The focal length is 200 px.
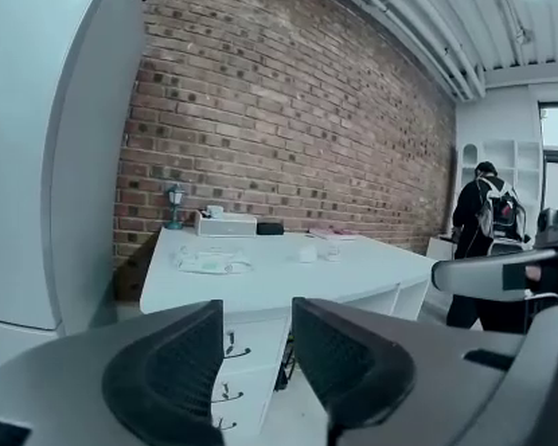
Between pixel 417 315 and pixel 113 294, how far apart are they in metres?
1.42

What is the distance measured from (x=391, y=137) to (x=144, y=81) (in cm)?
169.7

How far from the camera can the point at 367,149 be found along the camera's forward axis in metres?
1.32

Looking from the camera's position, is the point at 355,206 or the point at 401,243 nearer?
the point at 355,206

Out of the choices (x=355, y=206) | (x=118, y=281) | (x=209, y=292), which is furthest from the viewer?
(x=355, y=206)

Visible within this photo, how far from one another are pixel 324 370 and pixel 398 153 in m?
1.87

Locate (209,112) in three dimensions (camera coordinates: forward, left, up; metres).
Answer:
(0.787, 0.306, 0.491)

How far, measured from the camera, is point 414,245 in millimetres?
1979

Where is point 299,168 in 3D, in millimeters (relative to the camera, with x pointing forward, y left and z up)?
(1076, -112, 295)

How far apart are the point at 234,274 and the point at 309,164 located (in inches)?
32.02

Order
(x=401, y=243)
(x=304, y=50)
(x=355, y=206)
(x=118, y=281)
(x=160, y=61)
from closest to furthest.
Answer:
1. (x=160, y=61)
2. (x=118, y=281)
3. (x=304, y=50)
4. (x=355, y=206)
5. (x=401, y=243)

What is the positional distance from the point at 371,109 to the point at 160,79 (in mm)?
1356

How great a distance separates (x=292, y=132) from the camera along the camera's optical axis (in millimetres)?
1011

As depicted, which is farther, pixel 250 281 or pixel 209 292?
pixel 250 281

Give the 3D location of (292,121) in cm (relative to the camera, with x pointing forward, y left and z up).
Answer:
(99.7, -7.8, 53.6)

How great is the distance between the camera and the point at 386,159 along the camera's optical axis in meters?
1.45

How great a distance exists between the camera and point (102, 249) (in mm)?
530

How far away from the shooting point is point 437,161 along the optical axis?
6.526 feet

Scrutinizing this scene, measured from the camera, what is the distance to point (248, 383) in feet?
1.63

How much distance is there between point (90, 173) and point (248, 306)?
1.612ft

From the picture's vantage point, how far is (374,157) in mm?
1375

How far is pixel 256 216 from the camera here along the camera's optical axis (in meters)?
1.01
